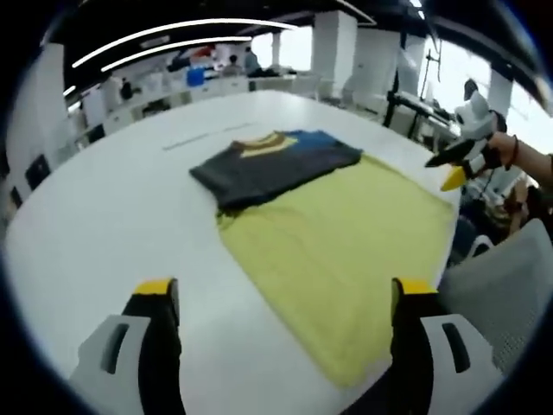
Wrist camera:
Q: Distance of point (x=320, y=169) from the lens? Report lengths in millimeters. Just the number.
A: 314
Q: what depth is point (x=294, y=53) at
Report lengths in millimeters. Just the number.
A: 4053
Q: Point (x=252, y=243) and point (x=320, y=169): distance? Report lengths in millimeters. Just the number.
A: 185
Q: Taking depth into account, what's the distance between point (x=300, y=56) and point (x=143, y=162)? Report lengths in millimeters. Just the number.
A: 5554
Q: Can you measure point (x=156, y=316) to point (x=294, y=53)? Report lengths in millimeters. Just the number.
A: 5993
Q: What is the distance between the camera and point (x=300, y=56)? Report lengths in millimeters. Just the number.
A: 4003
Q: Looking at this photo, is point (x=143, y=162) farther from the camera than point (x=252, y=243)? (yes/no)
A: yes
